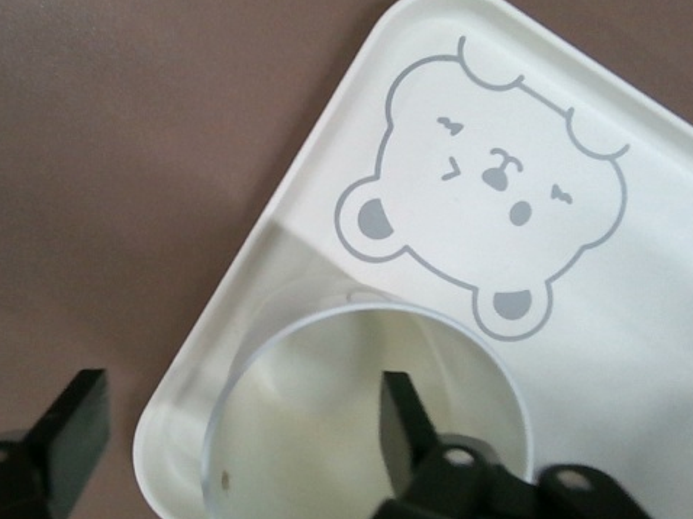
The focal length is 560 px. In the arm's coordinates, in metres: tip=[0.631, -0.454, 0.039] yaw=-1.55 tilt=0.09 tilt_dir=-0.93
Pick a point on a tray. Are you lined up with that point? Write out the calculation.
Tray: at (482, 176)
Where the gripper would land: (242, 370)
Error right in the image: about 0.090 m
Error up in the image: about 0.067 m
Image right, in the arm's axes = (cos(yaw), sin(yaw)) = (cos(-1.55), sin(-1.55)) = (0.021, -1.000)
Image up, in the arm's axes = (-sin(yaw), cos(yaw)) = (1.000, 0.021)
Move = error right * image right + error up * image up = 0.090 * (0.021, -1.000) + 0.067 * (1.000, 0.021) = (0.069, -0.089) m
Goal = tip + move = (0.631, -0.454) + (0.069, -0.089) = (0.700, -0.543) m
Distance to move = sqrt(0.069^2 + (-0.089)^2) = 0.113 m
Lined up (within 0.02 m)? 0.113 >= 0.02, so no
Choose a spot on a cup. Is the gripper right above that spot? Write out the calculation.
Cup: at (292, 463)
Where the gripper would land: (242, 370)
Error right in the image: about 0.015 m
Error up in the image: about -0.029 m
Image right, in the arm's axes = (cos(yaw), sin(yaw)) = (cos(-1.55), sin(-1.55)) = (0.021, -1.000)
Image up, in the arm's axes = (-sin(yaw), cos(yaw)) = (1.000, 0.021)
Move = error right * image right + error up * image up = 0.015 * (0.021, -1.000) + (-0.029) * (1.000, 0.021) = (-0.029, -0.016) m
Goal = tip + move = (0.631, -0.454) + (-0.029, -0.016) = (0.602, -0.470) m
Distance to move = sqrt((-0.029)^2 + (-0.016)^2) = 0.033 m
Lined up (within 0.02 m)? 0.033 >= 0.02, so no
